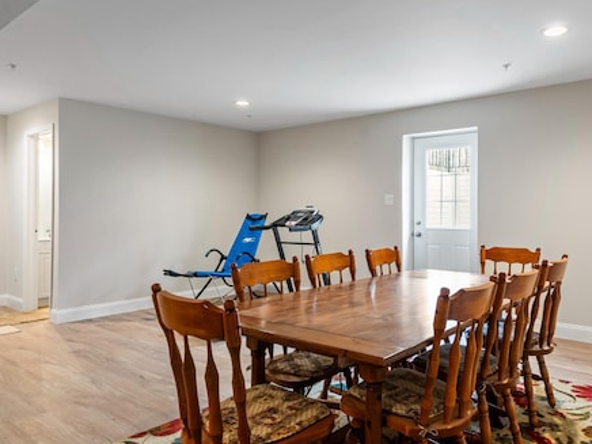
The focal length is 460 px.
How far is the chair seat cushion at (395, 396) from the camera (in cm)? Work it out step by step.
Edges: (355, 384), (441, 413)
Real size ~ 35.1 cm
Size in the image = sqrt((441 - 355)**2 + (413 - 384)**2) = 91 px
Distance from the camera = focal length * real size / size in the image = 460 * 35.1 / 91 = 177.4 cm
